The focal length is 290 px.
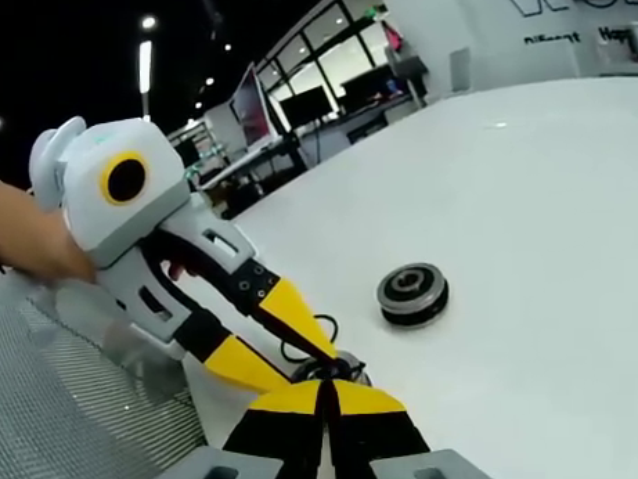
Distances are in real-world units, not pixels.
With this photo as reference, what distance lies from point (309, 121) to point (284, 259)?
203.1 centimetres

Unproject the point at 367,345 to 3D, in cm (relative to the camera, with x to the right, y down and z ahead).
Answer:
(2.8, 6.2, 16.3)

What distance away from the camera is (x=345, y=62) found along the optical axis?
3001 mm

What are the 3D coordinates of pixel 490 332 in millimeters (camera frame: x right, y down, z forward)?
(88, 49, 127)

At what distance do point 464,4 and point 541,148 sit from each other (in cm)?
199.5

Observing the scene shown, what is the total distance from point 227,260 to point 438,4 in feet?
7.708

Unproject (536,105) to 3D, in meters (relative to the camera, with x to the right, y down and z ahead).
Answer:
(0.444, -0.274, 0.433)

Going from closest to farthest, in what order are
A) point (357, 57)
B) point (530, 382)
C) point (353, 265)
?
point (530, 382)
point (353, 265)
point (357, 57)

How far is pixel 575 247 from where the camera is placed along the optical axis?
13.5 centimetres

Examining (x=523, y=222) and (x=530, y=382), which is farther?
(x=523, y=222)

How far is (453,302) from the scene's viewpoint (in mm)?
159

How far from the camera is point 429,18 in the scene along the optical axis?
160.9cm

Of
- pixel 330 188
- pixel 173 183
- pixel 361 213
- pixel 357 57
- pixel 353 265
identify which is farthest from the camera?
pixel 357 57

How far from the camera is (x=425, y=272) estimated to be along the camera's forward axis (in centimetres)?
16.7

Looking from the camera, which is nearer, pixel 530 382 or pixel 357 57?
pixel 530 382

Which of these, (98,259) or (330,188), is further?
(330,188)

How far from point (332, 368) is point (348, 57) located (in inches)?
140.44

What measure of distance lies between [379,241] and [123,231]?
0.208 meters

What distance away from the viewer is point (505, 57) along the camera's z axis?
4.431ft

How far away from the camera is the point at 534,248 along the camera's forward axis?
15.7 cm

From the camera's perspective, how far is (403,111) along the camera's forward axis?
1.934 metres

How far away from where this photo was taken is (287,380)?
0.122 meters

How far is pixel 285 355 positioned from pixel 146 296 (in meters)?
0.099
